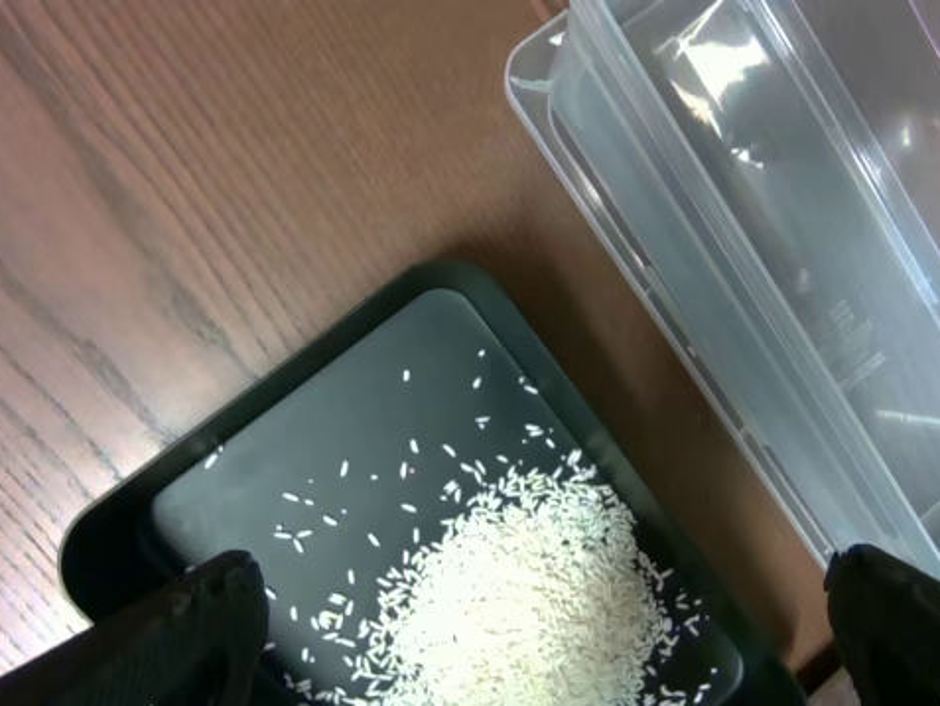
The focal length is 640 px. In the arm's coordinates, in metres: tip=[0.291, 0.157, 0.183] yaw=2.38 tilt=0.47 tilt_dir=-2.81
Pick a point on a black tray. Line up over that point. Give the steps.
Black tray: pixel (440, 326)
Going straight down, the gripper lands at: (440, 417)
Gap right in the image ≈ 0.000 m
Gap up in the image ≈ 0.040 m
Image right, in the arm's axes = (cos(yaw), sin(yaw)) = (cos(2.38), sin(2.38)) = (-0.724, 0.690)
Image up, in the arm's axes = (-sin(yaw), cos(yaw)) = (-0.690, -0.724)
Move = gap right · image right + gap up · image up = 0.000 · (-0.724, 0.690) + 0.040 · (-0.690, -0.724) = (-0.028, -0.029) m
New position = tip + move = (0.291, 0.157) + (-0.028, -0.029) = (0.263, 0.128) m
Distance to move = √((-0.028)² + (-0.029)²) = 0.040 m
Lined up to begin with (within 0.02 m)? 0.040 ≥ 0.02, so no
